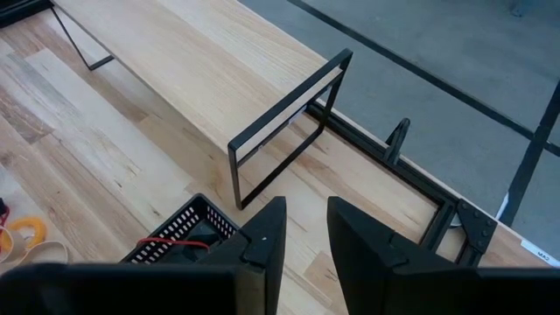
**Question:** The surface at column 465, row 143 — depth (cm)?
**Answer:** approximately 162.3 centimetres

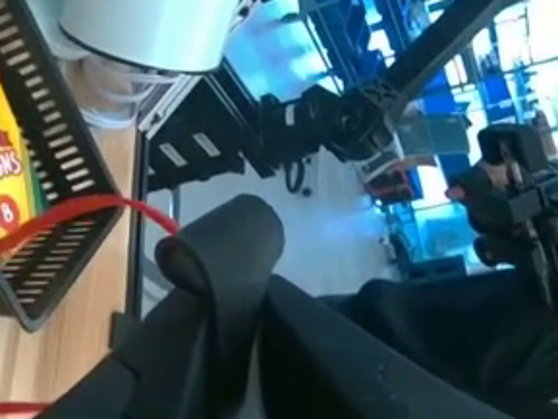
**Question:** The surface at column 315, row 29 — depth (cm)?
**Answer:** approximately 448.5 centimetres

